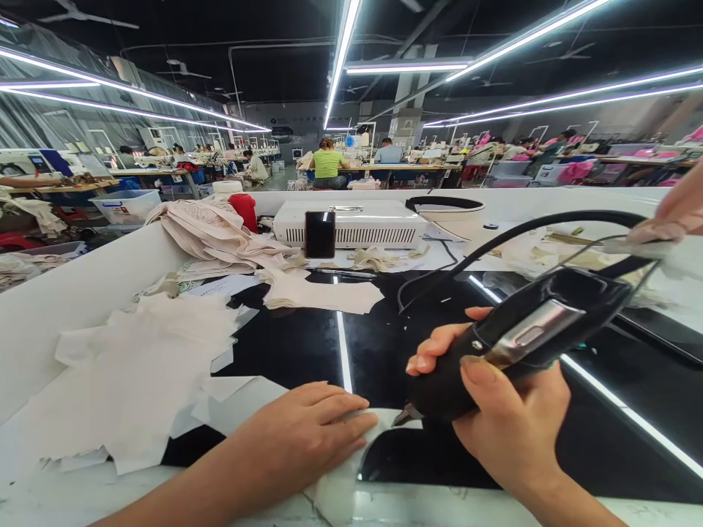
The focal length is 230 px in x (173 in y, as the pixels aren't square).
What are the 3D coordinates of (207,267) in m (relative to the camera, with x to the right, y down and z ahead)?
(-0.346, 0.012, 0.489)

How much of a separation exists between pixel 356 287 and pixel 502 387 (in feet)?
1.082

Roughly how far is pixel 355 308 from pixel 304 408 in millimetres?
218

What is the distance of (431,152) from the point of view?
10.406ft

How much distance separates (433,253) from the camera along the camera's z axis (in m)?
0.658

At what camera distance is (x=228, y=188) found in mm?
659

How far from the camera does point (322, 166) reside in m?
2.631

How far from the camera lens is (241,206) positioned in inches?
23.46

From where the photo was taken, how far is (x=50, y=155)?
136.2 cm

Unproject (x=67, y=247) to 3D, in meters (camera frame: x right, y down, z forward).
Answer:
(-2.003, -0.157, 1.236)

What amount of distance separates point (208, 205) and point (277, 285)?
33.5 centimetres

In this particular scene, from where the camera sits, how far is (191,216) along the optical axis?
0.447 meters

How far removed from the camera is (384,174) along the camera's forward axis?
3.369 meters

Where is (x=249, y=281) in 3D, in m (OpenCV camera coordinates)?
(-0.212, 0.049, 0.441)

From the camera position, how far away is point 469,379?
0.463ft

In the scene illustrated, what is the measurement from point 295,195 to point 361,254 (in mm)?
406
